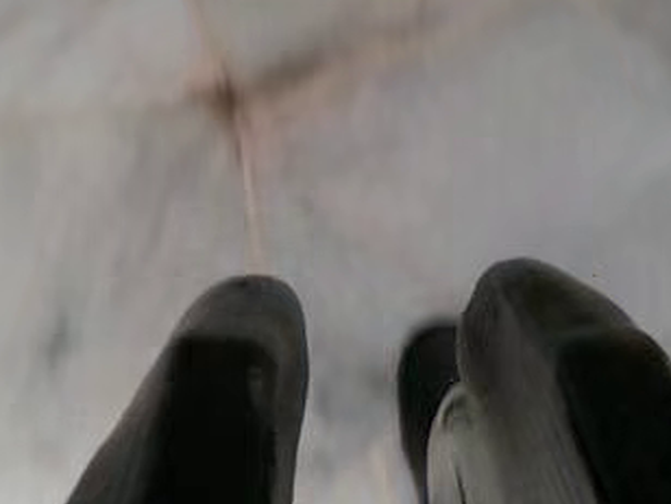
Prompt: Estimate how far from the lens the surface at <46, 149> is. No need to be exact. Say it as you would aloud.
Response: sixty-seven centimetres

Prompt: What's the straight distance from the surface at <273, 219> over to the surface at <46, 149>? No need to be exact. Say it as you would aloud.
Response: eighteen centimetres

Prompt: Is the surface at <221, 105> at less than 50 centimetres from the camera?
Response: no

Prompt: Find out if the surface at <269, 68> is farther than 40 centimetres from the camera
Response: yes

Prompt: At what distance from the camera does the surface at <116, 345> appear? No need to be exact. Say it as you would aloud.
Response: sixty-six centimetres

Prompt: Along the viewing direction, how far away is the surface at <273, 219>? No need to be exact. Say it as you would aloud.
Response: sixty-six centimetres

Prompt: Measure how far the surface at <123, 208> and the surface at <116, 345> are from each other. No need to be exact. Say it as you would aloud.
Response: ten centimetres

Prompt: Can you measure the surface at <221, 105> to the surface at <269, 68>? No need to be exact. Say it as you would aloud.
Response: five centimetres

